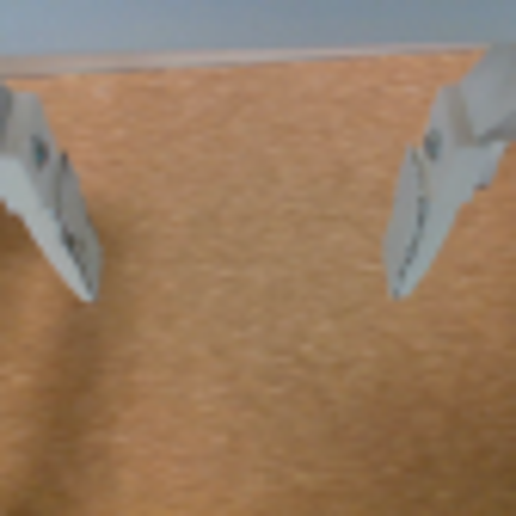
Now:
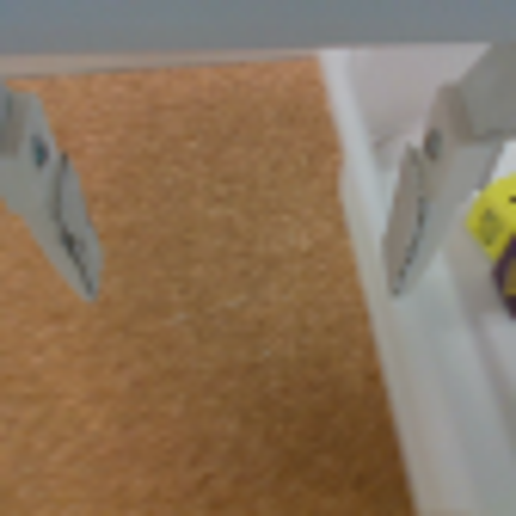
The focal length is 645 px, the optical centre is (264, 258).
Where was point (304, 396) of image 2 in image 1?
out of view
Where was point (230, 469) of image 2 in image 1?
out of view
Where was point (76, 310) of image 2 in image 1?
[484, 266]
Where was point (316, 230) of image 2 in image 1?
out of view
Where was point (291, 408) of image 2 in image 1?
out of view
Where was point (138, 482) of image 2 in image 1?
out of view
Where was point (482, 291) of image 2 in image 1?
out of view
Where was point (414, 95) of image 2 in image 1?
out of view
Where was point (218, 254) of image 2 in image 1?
out of view
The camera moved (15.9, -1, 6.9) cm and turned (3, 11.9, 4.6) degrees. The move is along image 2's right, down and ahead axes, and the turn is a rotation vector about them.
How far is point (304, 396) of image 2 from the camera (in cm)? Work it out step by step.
In image 1: out of view, so can't triangulate
Depth ~ 34.8 cm
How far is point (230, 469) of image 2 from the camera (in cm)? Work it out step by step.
In image 1: out of view, so can't triangulate
Depth ~ 32.4 cm
